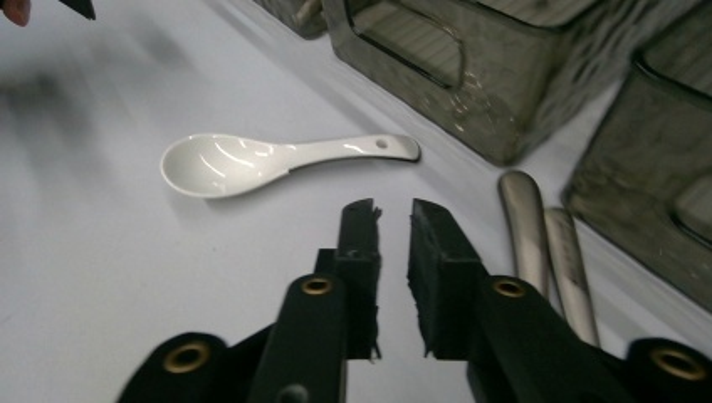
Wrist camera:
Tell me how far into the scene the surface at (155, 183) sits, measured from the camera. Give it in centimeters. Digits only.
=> 21.7
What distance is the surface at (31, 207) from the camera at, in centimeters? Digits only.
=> 22.3
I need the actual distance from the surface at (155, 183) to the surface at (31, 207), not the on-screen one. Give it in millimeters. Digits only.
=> 82
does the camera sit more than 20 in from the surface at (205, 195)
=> no
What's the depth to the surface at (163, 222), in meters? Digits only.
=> 0.200
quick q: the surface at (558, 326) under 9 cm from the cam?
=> yes
